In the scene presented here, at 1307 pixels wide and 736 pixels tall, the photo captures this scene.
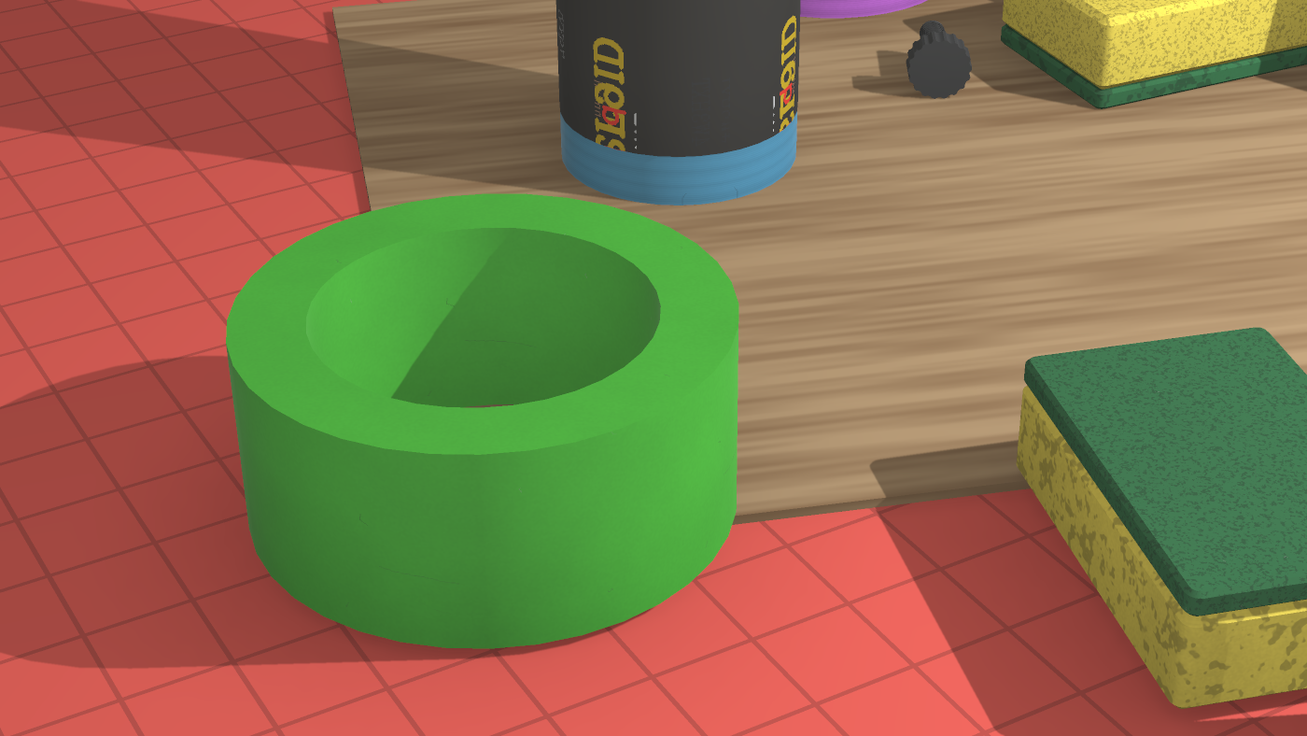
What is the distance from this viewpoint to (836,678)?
46.6 cm

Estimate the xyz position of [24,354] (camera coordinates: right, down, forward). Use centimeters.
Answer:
(-15.8, -0.3, 57.6)

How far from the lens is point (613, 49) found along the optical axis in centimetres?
61.6

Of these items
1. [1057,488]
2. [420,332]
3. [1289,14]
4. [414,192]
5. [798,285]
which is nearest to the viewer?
[1057,488]

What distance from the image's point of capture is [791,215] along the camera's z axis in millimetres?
630

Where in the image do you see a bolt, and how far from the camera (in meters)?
[938, 62], 0.686 meters

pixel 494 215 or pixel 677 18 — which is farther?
pixel 677 18

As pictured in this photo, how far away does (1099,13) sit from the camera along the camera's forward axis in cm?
67.4

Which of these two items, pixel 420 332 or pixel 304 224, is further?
pixel 304 224

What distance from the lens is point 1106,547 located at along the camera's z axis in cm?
47.4

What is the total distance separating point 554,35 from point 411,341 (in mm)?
227

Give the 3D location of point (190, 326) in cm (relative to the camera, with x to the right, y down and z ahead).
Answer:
(-11.8, -1.1, 58.7)

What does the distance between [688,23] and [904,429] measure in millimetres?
135

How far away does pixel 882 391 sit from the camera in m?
0.553

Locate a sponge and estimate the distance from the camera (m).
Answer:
[1183,501], 0.462 m

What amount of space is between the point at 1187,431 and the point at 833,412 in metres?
0.094

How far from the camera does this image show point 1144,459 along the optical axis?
47.5cm

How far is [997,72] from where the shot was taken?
70.9 cm

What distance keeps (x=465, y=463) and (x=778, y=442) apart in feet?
0.360
